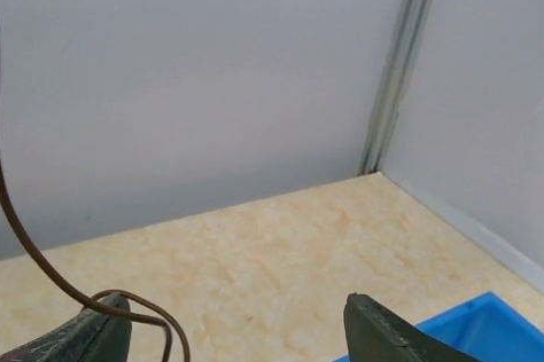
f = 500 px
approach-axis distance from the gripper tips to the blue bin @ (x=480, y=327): 168 mm
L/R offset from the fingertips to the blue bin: right 232 mm
